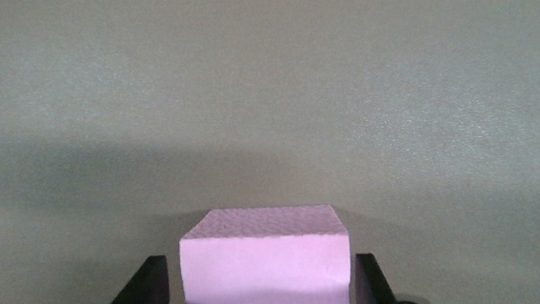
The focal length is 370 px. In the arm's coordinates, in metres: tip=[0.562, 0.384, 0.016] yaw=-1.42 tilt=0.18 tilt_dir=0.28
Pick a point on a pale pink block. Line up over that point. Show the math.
Pale pink block: at (263, 266)
Where the gripper would land: (261, 264)
Error right in the image: about 0.004 m
Error up in the image: about 0.013 m
Image right, in the arm's axes = (cos(yaw), sin(yaw)) = (cos(-1.42), sin(-1.42)) = (0.150, -0.989)
Image up, in the arm's axes = (-sin(yaw), cos(yaw)) = (0.989, 0.150)
Move = error right * image right + error up * image up = 0.004 * (0.150, -0.989) + 0.013 * (0.989, 0.150) = (0.013, -0.002) m
New position = tip + move = (0.562, 0.384) + (0.013, -0.002) = (0.575, 0.382) m
Distance to move = sqrt(0.013^2 + (-0.002)^2) = 0.013 m
Lined up before moving (within 0.02 m)? 0.013 < 0.02, so yes
